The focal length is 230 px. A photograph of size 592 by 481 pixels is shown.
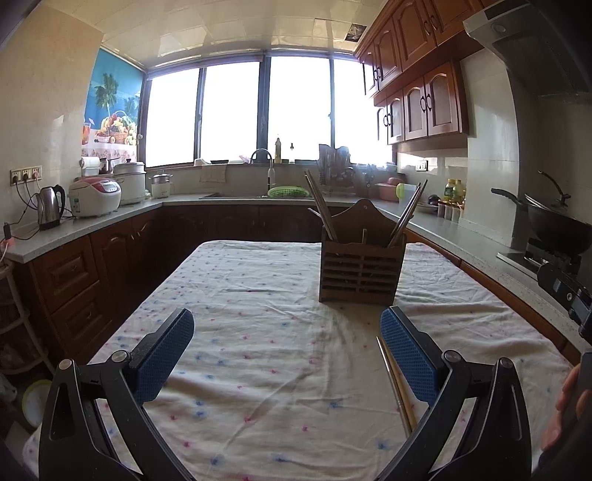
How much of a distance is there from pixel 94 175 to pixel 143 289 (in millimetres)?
950

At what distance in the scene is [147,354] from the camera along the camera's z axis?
2.54 inches

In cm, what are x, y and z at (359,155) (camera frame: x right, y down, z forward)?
(70.7, -83.6, 198.8)

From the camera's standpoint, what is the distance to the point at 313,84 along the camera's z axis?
1.82 metres

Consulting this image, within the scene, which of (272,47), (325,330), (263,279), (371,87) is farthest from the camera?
(272,47)

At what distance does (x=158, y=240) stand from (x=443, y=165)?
2049 mm

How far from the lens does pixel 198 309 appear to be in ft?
1.18

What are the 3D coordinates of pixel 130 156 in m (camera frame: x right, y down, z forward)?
(-1.546, -0.863, 1.788)

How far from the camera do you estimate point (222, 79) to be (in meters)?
1.81

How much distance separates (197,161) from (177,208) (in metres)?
0.72

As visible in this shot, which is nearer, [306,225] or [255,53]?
[306,225]

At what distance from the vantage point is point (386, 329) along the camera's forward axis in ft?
0.32

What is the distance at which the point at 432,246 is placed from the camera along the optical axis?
0.71 meters

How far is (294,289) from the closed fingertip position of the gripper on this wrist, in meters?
0.32

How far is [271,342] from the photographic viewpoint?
0.969ft

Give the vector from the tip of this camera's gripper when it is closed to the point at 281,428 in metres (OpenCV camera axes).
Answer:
(-0.003, 0.143, 0.035)

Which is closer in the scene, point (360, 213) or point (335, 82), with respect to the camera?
point (360, 213)

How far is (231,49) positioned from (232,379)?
101.46 inches

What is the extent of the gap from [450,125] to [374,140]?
1.10 metres

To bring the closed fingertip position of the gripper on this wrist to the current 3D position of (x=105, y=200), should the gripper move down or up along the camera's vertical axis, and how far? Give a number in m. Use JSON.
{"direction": "up", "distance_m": 0.255}

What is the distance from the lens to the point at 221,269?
52.9cm

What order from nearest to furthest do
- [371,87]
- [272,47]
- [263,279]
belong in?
[263,279] → [371,87] → [272,47]

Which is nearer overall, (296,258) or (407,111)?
(296,258)

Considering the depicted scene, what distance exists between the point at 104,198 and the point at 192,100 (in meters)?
1.54

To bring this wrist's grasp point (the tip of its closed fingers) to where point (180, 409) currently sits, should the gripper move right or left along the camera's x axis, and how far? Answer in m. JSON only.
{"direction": "left", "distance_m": 0.109}

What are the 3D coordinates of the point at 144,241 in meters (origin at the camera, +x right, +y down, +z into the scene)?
(-0.875, -0.012, 1.235)

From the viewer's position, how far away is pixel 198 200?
1.43 metres
